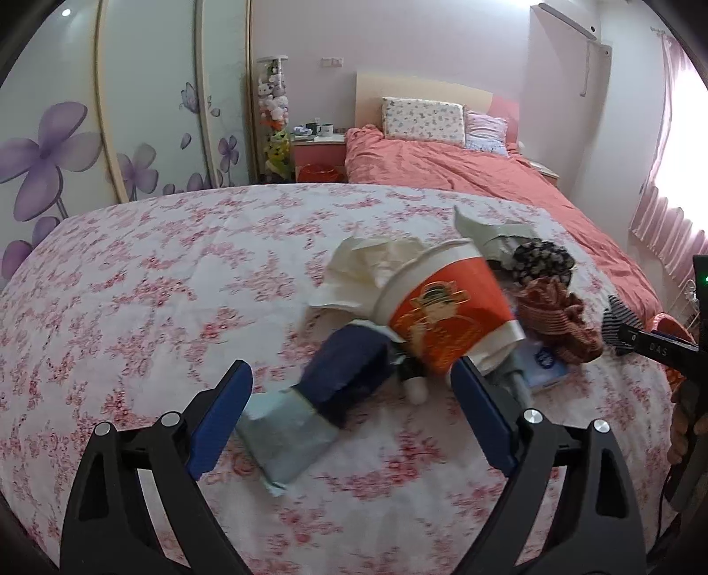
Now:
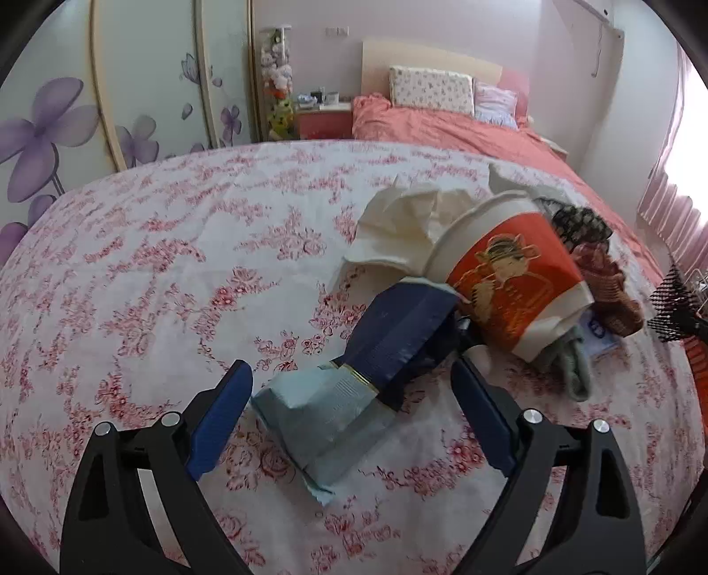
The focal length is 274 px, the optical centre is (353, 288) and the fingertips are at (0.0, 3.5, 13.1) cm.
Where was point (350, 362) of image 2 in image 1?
[299, 388]
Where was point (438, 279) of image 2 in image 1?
[381, 321]
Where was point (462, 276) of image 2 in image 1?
[399, 319]
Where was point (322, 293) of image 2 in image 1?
[289, 331]
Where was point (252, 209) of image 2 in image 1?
[237, 253]
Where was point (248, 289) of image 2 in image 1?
[230, 326]
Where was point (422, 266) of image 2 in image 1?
[371, 309]
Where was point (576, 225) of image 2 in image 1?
[535, 260]
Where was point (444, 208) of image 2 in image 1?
[395, 257]
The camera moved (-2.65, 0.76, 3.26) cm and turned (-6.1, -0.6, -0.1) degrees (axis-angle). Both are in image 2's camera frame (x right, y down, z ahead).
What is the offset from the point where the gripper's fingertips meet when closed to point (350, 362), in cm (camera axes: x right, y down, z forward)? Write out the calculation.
Match in image 1: (299, 388)
Lens distortion: too large to triangulate
Depth ≈ 10.7 cm
Right of the camera = (x - centre x) · depth / focal length = (350 - 353) · 10.7 / 274 = -0.1 cm
Down from the camera = (y - centre y) · depth / focal length = (362 - 288) · 10.7 / 274 = 2.9 cm
Offset = (right, down, depth) - fingertips = (-0.1, 2.9, 10.7) - (0.0, 3.5, 13.1) = (-0.1, -0.6, -2.4) cm
If I closed now, would that point be between the fingertips? maybe
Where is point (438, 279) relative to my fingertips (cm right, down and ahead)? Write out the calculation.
Match in image 1: (381, 321)
Lens distortion: small
With the camera's turn undone = (381, 321) rotated by (6.1, 0.6, 0.1) degrees = (384, 292)
Parallax in x = 384 - 438 = -54 px
Pixels from centre = 384 - 353 = 31 px
Depth = (focal length · move right - pixels from centre · move ahead) / parallax = (274 · (-2.65) - 31 · 3.26) / (-54) = (-726.1 - 101.06) / (-54) = -827.16 / (-54) = 15.3 cm
Right of the camera ≈ 5.0 cm
Down from the camera ≈ -0.5 cm
Offset = (right, down, depth) - fingertips = (5.0, -0.5, 15.3) - (0.0, 3.5, 13.1) = (5.0, -4.0, 2.2) cm
If I closed now, would that point be between the fingertips? no
